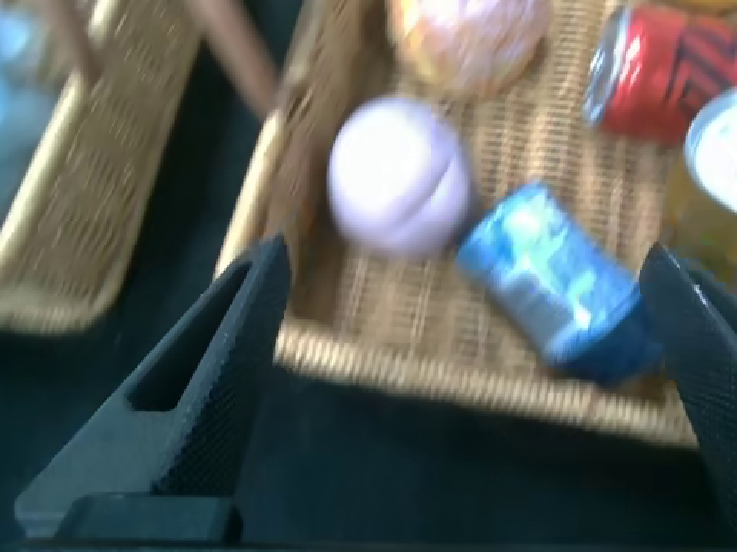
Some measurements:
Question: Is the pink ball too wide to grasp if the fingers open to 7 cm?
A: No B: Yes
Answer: A

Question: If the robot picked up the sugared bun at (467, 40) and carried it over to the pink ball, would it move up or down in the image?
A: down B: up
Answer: A

